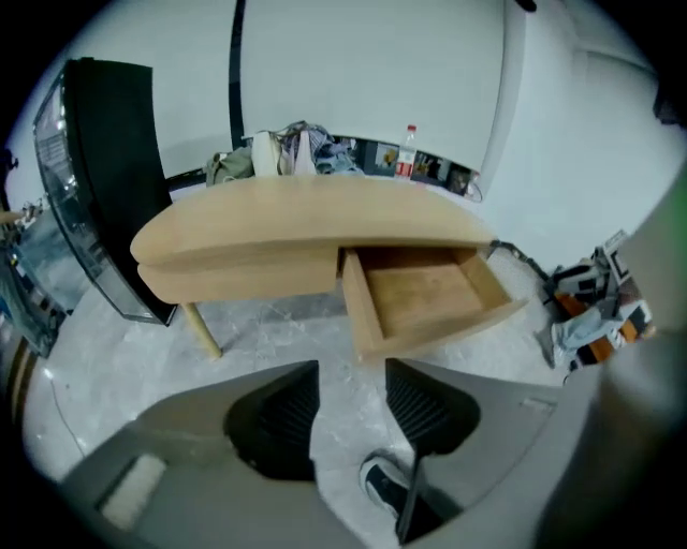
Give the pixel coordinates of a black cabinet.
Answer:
(106, 183)

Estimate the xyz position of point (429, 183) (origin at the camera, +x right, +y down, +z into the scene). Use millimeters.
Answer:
(693, -751, 1131)

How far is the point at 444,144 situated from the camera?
32.32 inches

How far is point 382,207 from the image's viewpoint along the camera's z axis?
1.152 feet

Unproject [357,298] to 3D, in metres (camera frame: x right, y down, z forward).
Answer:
(0.019, 0.033, 0.228)

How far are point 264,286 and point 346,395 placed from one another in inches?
16.48

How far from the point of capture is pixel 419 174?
1.187 m

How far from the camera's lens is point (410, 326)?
0.271 m

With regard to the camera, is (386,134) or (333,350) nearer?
(333,350)

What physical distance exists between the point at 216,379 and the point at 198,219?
0.511m

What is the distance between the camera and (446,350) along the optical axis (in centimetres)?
55.5

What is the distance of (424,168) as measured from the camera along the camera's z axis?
124.3 cm

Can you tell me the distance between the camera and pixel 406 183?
23.94 inches

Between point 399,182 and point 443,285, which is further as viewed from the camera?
point 399,182

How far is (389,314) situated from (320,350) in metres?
0.361

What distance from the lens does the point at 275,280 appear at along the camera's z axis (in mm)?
268

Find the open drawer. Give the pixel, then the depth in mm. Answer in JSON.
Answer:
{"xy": [428, 296], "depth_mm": 316}

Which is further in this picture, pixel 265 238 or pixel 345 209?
pixel 345 209

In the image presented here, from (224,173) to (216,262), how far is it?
75.4 centimetres
